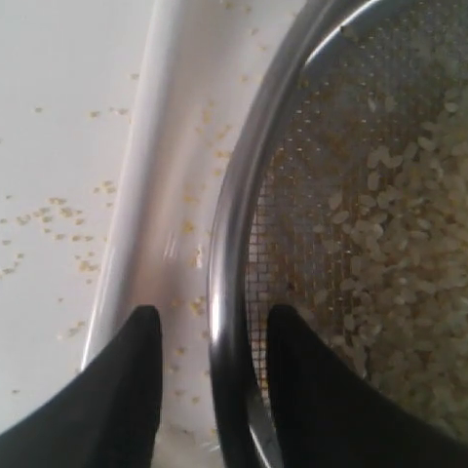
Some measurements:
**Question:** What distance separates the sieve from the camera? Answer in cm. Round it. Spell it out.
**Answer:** Thirteen centimetres.

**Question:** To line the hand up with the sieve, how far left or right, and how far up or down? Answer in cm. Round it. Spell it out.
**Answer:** Right by four centimetres, up by six centimetres.

